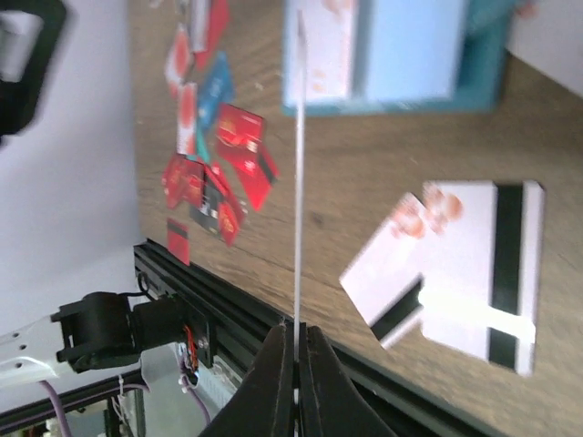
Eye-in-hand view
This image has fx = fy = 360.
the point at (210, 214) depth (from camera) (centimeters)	41.3
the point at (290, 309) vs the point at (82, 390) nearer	point at (290, 309)
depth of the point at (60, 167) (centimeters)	65.4
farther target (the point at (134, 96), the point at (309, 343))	point at (134, 96)
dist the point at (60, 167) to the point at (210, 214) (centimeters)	42.2
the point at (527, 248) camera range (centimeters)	15.3
